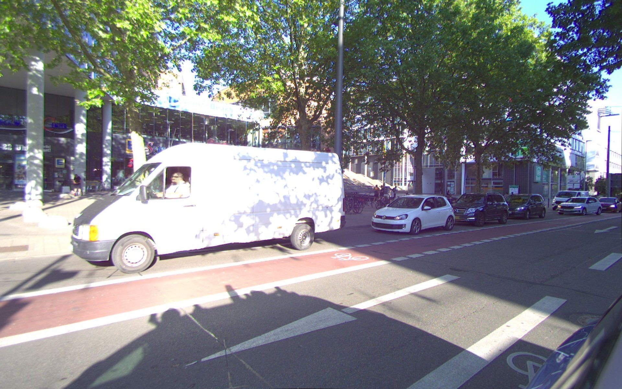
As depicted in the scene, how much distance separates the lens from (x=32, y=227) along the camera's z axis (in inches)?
419

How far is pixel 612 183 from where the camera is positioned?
51679 millimetres

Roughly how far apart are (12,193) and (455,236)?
32040 millimetres

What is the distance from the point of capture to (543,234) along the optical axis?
11.9 meters

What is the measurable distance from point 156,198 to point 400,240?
7.12 metres

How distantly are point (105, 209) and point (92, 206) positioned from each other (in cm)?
55

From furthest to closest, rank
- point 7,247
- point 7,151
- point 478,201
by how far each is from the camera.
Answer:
point 7,151, point 478,201, point 7,247

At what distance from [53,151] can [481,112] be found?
1504 inches

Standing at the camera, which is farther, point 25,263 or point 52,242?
point 52,242

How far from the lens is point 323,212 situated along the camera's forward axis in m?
8.84

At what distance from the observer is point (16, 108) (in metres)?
35.2

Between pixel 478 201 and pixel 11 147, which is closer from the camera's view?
pixel 478 201

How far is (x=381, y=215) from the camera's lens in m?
12.2

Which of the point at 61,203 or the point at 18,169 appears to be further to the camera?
the point at 18,169

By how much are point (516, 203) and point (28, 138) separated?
101 feet

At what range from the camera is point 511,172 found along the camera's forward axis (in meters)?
53.9

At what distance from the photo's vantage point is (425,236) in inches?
432

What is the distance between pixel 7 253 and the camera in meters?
7.05

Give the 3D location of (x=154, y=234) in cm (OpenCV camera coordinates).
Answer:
(-287, 79, 606)

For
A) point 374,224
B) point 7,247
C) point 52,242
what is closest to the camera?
point 7,247

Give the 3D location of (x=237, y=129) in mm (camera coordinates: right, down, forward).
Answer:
(-10730, -9062, 49589)

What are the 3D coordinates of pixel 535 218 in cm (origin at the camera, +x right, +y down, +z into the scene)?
(1423, 165, 2000)

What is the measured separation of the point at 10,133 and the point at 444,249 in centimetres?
3889
